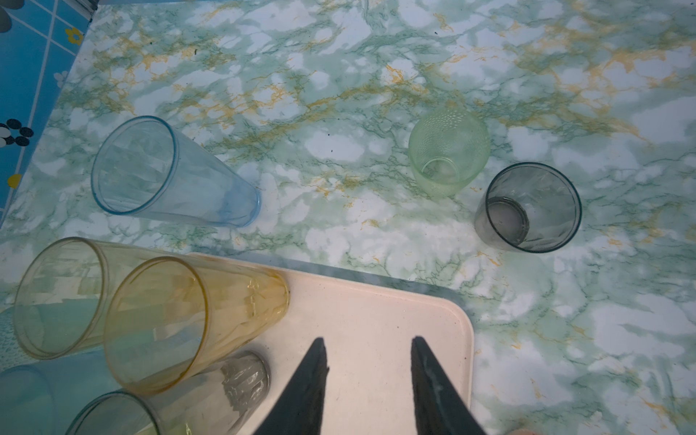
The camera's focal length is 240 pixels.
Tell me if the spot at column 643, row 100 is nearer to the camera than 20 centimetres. no
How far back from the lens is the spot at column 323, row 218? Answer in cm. roughly 31.9 centimetres
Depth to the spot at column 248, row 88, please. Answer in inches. roughly 15.3 inches
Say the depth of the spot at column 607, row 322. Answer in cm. roughly 24.4 centimetres
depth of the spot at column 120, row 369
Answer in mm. roughly 167 millimetres
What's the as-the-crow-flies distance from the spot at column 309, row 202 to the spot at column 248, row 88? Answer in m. roughly 0.212 metres
